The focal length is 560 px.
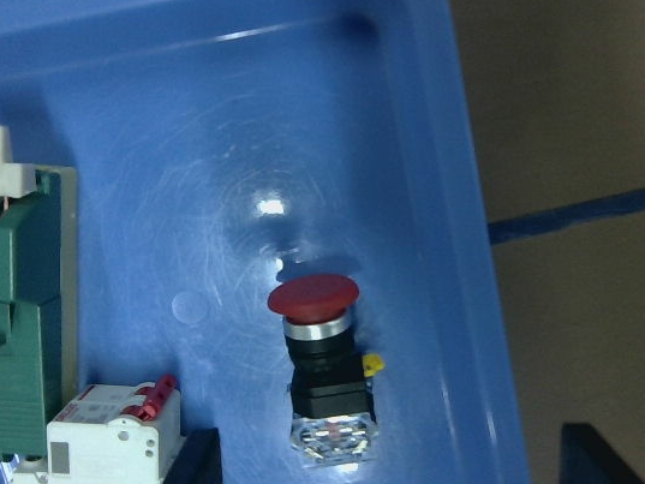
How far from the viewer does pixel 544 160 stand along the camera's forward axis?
20.5 centimetres

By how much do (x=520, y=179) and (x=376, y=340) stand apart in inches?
3.25

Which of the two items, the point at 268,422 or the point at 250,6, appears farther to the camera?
the point at 268,422

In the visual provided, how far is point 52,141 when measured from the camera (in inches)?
8.02

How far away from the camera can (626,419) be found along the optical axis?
0.22 metres

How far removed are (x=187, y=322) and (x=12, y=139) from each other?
9.1 cm

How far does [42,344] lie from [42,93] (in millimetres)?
88

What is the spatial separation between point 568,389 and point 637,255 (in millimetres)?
60

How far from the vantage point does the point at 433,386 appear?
22.0 centimetres

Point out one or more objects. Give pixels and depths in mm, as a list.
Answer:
- white-and-red block (100, 444): 198 mm
- blue tray (255, 127): 203 mm
- button (322, 363): 197 mm

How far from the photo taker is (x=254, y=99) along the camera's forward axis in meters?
0.20

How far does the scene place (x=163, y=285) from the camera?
214mm

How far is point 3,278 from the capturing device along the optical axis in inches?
7.13

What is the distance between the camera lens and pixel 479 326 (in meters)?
0.19

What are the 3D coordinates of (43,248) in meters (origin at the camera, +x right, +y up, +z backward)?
(-0.096, -0.002, -0.196)

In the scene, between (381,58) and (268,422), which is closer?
(381,58)

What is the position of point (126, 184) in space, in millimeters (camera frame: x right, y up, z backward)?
(-72, 21, -208)
